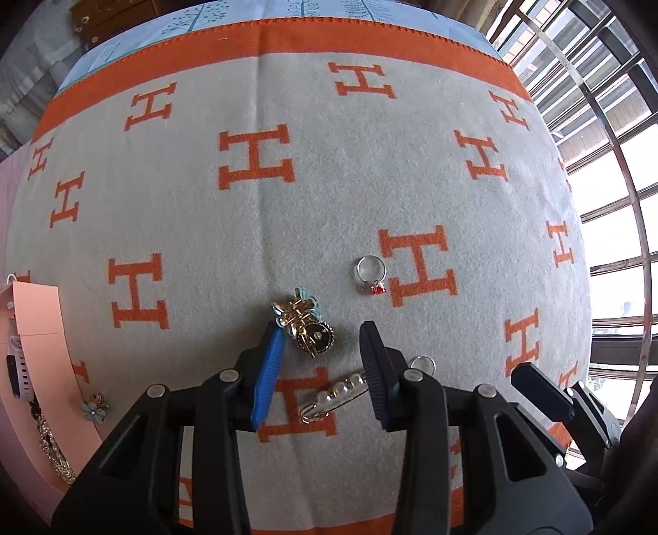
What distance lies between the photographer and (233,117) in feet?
0.476

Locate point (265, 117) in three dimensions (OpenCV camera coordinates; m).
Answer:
(-0.038, -0.093, 0.147)

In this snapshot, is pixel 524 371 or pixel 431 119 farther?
pixel 431 119

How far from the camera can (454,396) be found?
0.065 meters

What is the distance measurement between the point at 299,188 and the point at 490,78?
0.908 ft

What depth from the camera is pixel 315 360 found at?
12.6cm

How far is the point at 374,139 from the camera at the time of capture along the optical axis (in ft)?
0.499

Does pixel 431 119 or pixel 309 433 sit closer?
pixel 309 433

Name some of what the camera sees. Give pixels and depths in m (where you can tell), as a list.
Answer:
- necklace (51,448)
- brooch (306,329): 0.123 m
- box (39,329)
- blanket (329,173): 0.144 m
- pearl pin (334,395): 0.121 m

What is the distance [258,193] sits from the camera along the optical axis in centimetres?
13.8

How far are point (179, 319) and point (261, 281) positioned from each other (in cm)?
5.3

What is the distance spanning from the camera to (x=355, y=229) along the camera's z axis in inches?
5.52

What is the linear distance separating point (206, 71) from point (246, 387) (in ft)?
0.734

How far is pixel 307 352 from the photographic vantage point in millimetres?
124

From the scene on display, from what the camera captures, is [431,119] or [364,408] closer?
[364,408]

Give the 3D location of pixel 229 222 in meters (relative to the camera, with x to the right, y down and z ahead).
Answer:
(-0.052, -0.019, 0.134)

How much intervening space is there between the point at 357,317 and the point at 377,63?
20.5 cm

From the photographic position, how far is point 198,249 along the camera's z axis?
0.425 ft
